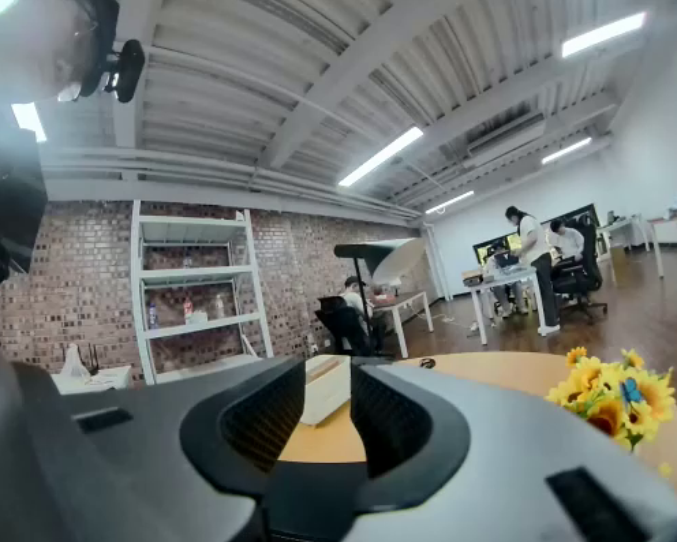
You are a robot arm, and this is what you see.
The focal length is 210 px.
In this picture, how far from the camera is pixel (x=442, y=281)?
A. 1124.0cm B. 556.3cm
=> B
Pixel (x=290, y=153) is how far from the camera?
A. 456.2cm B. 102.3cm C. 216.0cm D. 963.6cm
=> C
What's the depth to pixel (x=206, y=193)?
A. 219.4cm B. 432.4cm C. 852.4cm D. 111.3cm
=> A
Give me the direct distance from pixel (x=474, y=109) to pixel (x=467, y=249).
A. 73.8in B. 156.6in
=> B
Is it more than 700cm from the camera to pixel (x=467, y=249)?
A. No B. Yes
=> A
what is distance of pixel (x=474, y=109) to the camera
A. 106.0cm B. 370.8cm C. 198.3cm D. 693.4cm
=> C
